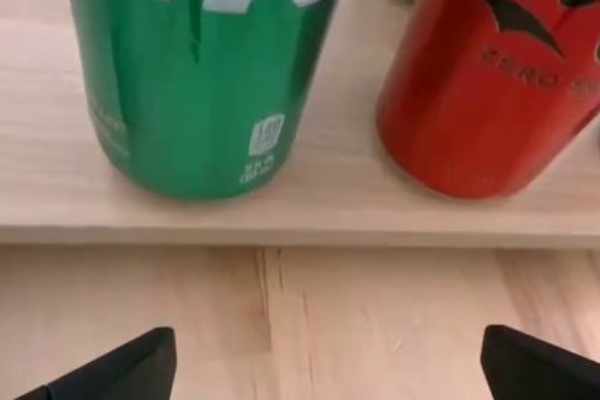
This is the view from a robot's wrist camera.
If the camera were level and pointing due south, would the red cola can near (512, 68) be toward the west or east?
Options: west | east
west
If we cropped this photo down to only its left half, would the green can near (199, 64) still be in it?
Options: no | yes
yes
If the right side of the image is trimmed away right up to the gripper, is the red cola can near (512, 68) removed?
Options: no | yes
yes
